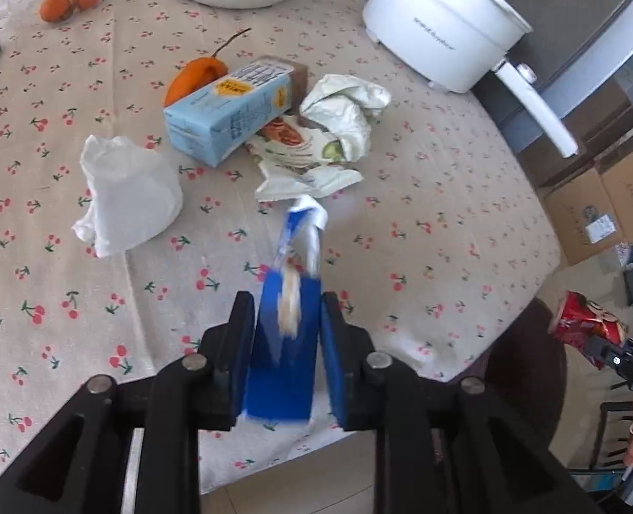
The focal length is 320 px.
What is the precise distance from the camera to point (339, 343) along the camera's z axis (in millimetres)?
88

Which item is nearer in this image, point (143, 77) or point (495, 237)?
point (143, 77)

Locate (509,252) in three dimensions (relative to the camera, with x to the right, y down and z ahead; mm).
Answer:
(222, 1, 313)

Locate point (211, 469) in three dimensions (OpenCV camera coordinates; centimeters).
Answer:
(-5.6, 12.5, 14.5)

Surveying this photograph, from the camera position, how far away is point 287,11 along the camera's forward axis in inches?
12.43

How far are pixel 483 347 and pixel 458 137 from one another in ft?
0.863

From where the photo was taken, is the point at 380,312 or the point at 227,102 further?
the point at 380,312

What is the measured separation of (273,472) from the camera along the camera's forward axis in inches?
16.97

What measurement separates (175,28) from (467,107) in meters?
0.427

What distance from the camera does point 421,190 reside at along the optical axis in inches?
10.99

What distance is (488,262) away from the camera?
287 mm

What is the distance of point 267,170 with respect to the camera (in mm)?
208

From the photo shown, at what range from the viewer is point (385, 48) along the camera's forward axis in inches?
14.86

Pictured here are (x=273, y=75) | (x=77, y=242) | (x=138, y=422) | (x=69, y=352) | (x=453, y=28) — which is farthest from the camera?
(x=453, y=28)

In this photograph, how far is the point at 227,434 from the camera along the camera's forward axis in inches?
6.24

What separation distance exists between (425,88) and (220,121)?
0.329m

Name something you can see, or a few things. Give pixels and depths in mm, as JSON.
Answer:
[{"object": "light blue carton", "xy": [226, 110], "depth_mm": 179}, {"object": "white tissue", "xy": [125, 192], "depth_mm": 136}, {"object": "white electric pot", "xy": [443, 28], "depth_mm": 295}, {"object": "orange pepper", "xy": [192, 76], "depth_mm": 201}, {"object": "blue snack box", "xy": [283, 352], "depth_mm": 104}, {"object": "crumpled wrapper", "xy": [330, 125], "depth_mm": 233}]

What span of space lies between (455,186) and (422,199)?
2.56 inches
